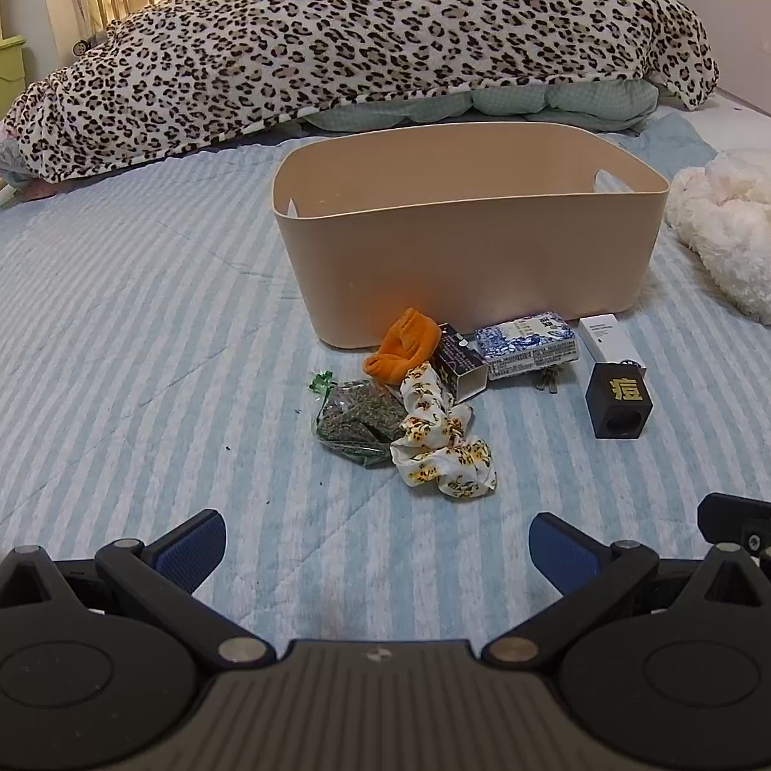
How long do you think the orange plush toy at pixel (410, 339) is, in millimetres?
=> about 51 mm
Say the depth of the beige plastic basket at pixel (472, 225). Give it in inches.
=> about 10.3 in
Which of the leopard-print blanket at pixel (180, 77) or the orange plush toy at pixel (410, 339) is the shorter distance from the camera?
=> the orange plush toy
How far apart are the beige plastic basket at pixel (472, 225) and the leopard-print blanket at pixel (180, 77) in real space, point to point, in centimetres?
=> about 70.9 cm
